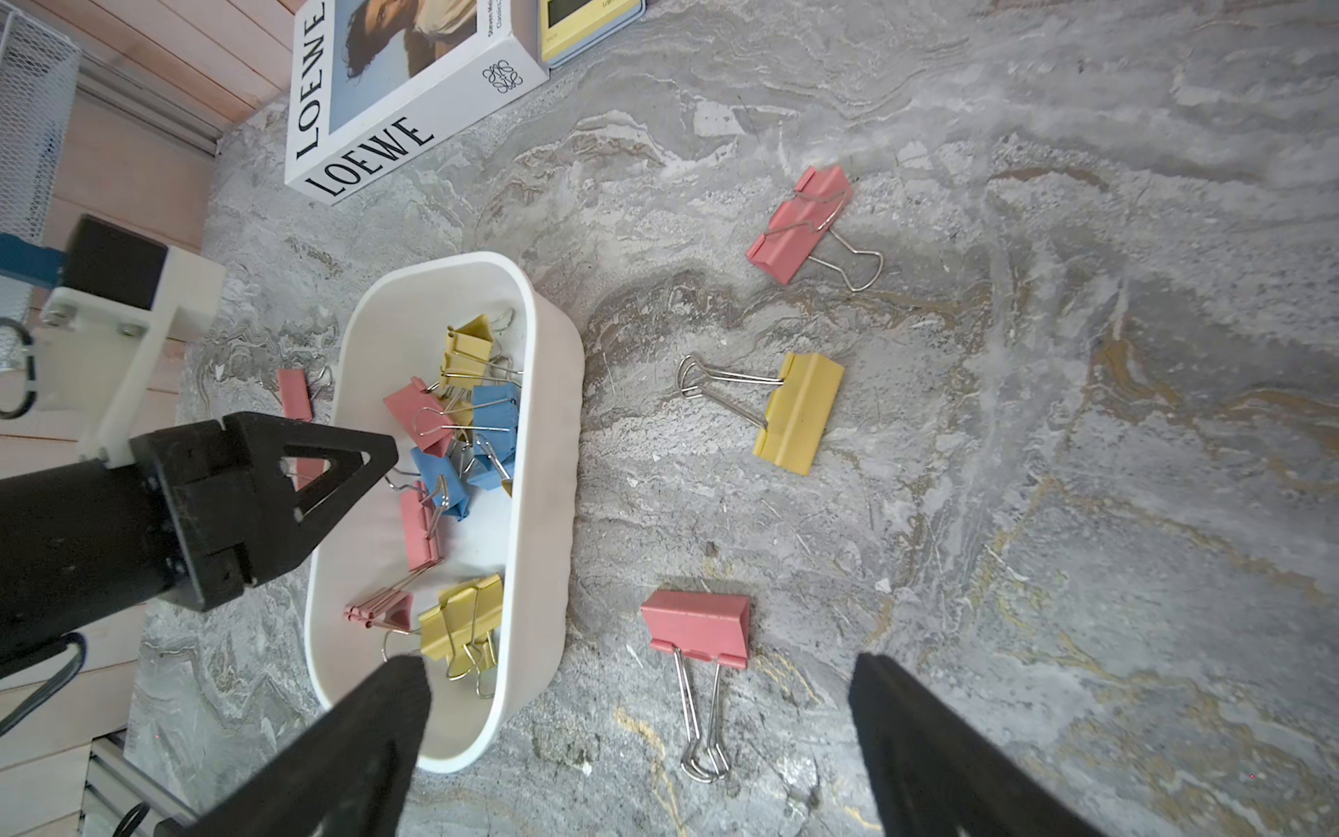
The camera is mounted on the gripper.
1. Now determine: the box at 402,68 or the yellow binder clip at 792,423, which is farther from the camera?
the box
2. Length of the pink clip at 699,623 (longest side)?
around 5.1 centimeters
